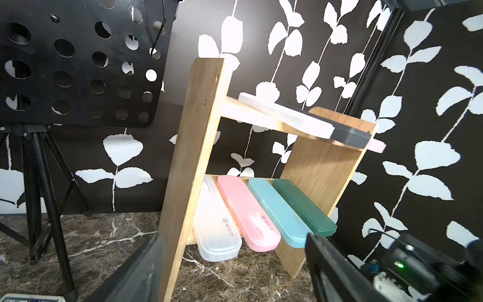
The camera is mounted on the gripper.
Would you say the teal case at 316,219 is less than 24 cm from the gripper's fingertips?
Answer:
No.
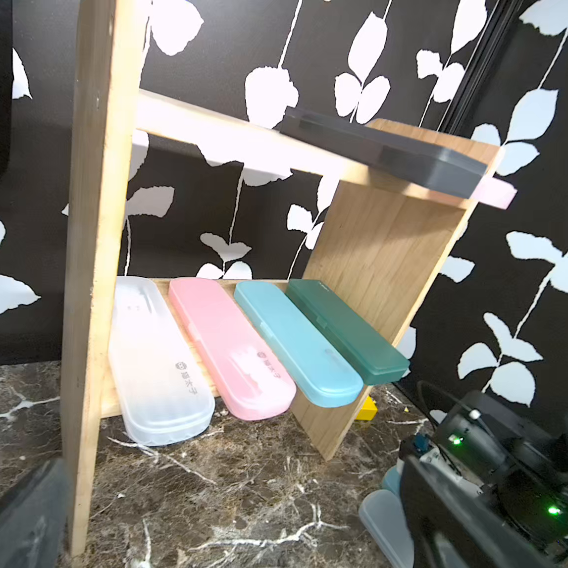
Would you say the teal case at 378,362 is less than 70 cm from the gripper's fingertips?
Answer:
Yes.
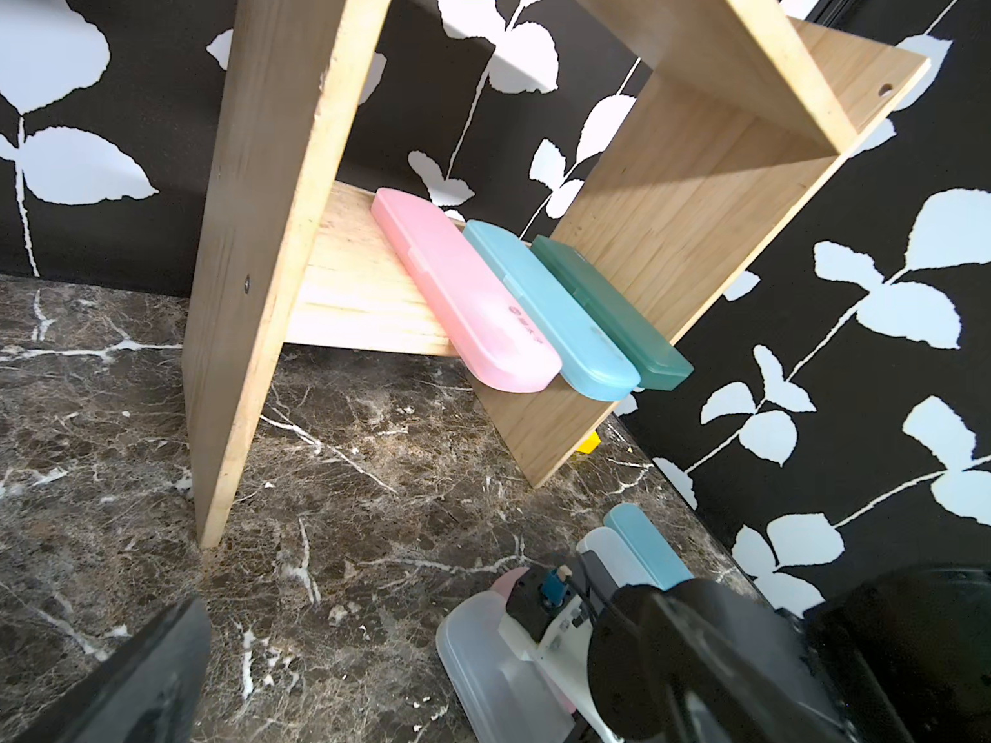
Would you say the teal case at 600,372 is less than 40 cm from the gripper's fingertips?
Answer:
Yes.
